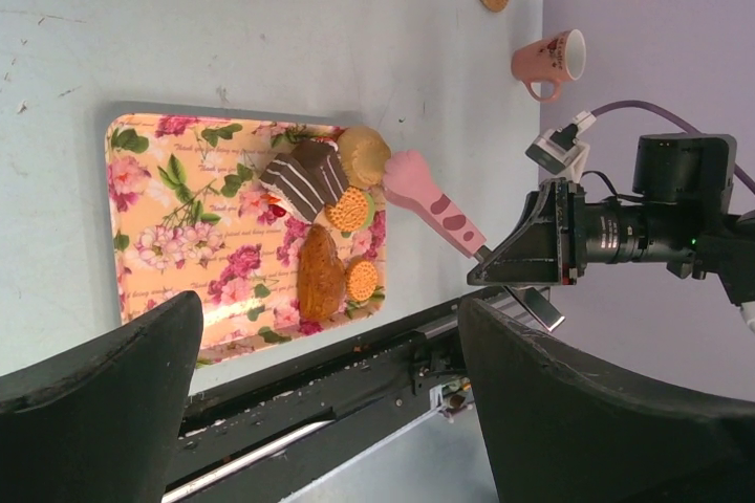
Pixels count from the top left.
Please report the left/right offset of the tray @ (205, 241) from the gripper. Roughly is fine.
11 cm left
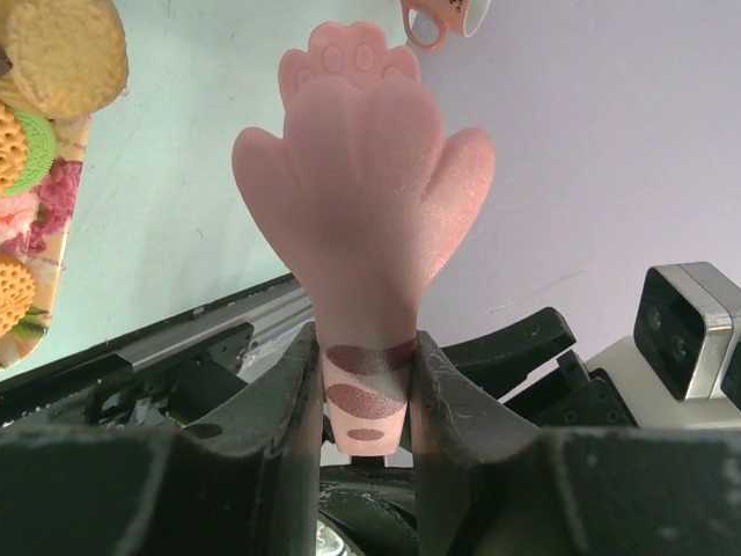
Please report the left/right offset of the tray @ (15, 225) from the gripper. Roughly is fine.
18 cm left
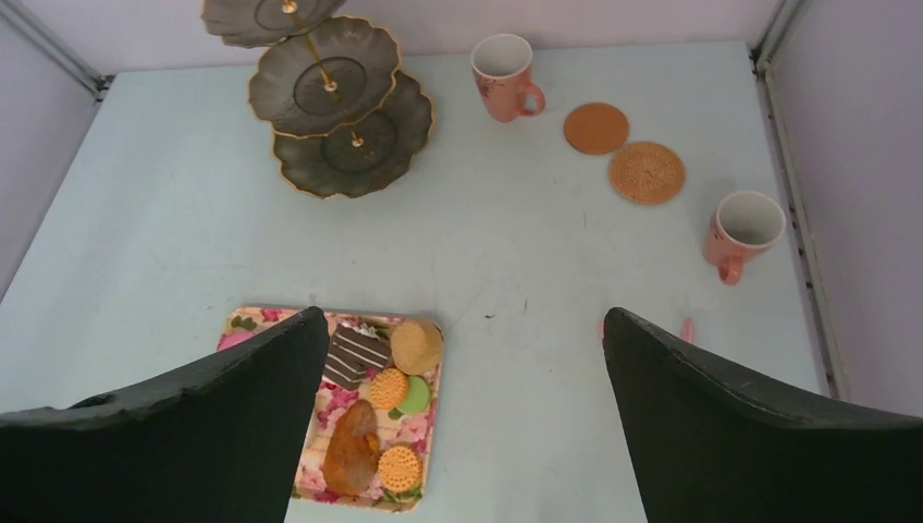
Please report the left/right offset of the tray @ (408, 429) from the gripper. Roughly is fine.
6 cm left
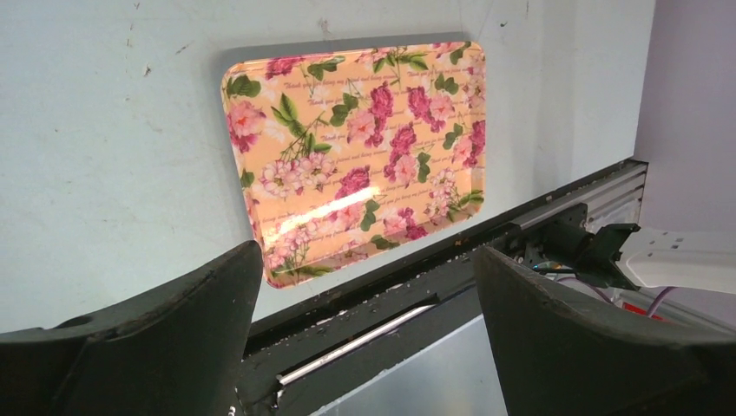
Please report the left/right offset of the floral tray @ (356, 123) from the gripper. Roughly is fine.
1 cm left
